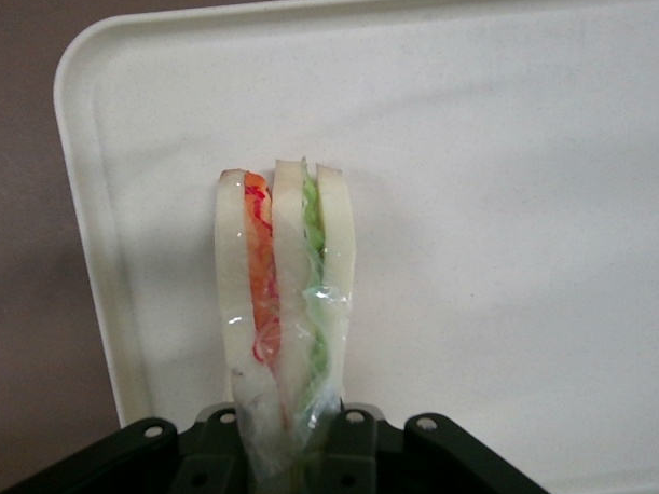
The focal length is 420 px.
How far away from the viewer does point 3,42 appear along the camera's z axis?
180mm

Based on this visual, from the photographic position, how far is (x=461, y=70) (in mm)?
191

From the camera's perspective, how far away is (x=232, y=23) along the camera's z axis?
7.12 inches

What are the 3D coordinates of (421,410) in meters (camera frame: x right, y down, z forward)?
(0.047, 0.084, 0.215)

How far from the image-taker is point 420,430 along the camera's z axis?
0.357ft

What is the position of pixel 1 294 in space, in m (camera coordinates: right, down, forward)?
(-0.155, 0.023, 0.195)

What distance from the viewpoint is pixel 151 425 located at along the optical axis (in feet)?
0.368

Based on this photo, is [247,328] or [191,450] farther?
[247,328]

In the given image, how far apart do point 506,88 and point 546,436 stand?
0.180 metres

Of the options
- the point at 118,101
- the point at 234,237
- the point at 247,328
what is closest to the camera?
the point at 247,328

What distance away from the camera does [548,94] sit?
0.642ft

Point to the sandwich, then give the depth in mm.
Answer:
(284, 300), 144 mm

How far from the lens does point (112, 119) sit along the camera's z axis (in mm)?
184

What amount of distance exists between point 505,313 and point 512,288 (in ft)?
0.043

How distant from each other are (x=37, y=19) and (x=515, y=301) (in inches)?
10.00

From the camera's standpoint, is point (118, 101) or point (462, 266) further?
point (462, 266)

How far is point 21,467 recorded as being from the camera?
0.208m

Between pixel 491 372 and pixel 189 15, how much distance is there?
21.8 centimetres
